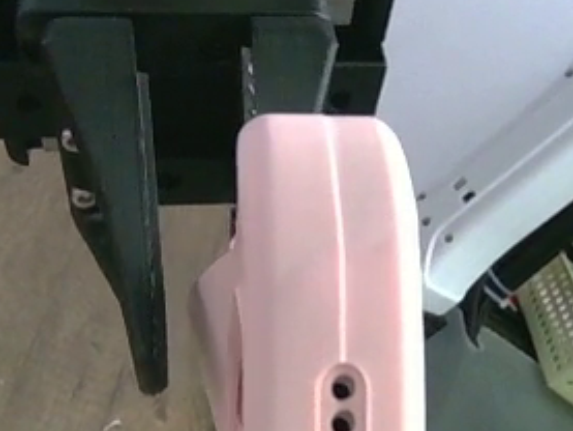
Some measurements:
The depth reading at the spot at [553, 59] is 78 centimeters.
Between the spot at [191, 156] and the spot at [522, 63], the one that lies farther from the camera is the spot at [522, 63].
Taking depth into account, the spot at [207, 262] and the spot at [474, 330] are 35 centimeters apart.
